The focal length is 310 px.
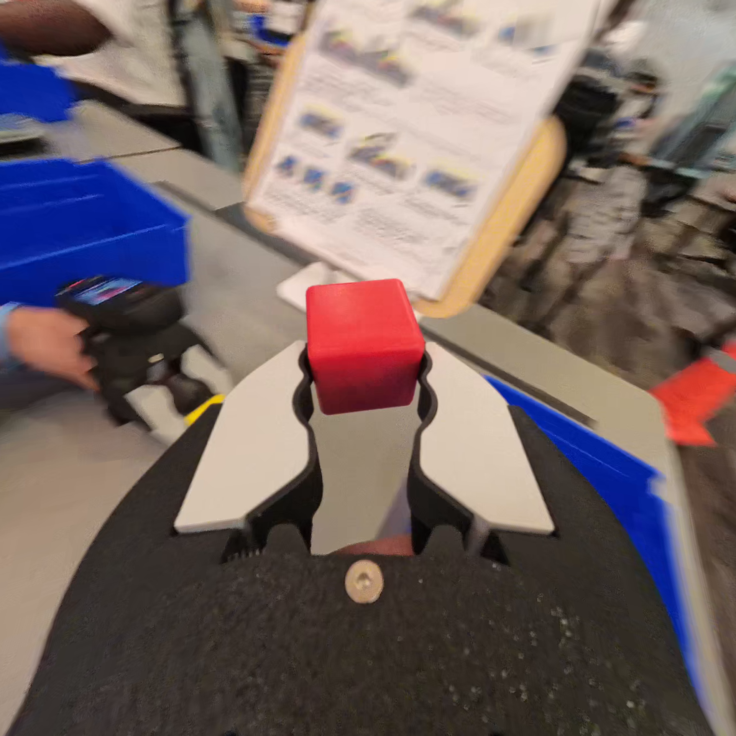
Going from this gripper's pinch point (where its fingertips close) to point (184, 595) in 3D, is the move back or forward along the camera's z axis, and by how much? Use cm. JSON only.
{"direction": "back", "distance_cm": 9.6}

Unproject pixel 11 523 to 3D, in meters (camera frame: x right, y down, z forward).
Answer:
(-0.297, 0.129, 0.257)

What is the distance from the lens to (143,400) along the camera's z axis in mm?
281

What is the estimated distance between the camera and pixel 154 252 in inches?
16.00

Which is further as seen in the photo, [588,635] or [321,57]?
[321,57]

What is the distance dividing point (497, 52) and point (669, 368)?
8.305ft

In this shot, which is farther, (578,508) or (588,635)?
(578,508)

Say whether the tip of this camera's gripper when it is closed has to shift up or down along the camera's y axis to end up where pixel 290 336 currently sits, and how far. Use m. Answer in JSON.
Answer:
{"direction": "up", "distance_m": 0.038}

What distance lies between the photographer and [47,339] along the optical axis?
0.276 meters

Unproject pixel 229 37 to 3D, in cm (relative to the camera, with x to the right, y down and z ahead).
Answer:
(-95.4, -228.0, 213.2)

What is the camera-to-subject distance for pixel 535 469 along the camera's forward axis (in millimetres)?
72

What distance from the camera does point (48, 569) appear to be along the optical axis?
24.5 cm

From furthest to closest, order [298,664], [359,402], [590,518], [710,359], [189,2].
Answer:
[710,359] → [189,2] → [359,402] → [590,518] → [298,664]

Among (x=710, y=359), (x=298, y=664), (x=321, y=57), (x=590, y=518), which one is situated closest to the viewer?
(x=298, y=664)

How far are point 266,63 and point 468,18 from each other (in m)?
4.059

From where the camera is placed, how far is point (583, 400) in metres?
0.533

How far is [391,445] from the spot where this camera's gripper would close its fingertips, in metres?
0.269

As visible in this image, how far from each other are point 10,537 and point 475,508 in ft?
1.251

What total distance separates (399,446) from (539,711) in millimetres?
359

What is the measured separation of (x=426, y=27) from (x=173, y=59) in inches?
48.08

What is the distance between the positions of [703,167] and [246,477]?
196.4 centimetres

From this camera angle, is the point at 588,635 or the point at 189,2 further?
the point at 189,2

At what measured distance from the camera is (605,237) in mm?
1877

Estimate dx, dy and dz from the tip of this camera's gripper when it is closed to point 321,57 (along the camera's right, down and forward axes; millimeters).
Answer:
(-53, -353, 217)

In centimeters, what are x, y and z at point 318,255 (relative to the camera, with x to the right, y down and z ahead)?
(-6.3, -14.4, 39.5)

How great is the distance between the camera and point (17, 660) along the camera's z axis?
0.213 metres

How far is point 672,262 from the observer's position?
3518 millimetres
